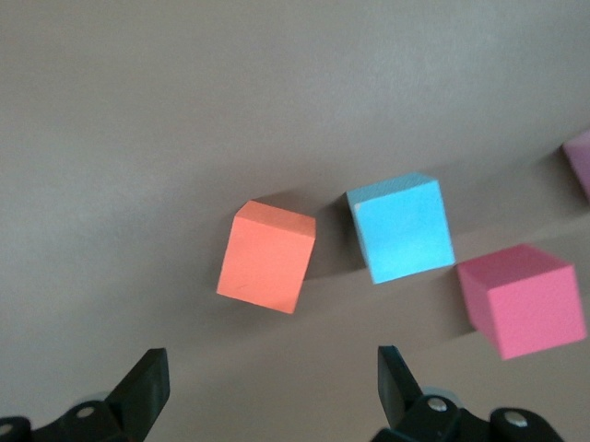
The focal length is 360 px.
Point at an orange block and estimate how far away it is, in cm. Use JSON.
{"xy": [268, 257], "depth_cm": 25.4}
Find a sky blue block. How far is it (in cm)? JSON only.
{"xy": [403, 227], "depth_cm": 24.6}
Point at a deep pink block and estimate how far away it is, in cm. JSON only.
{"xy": [523, 298], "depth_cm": 25.2}
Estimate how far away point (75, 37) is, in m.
0.28
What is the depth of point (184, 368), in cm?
34.7
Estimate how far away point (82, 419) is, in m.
0.10
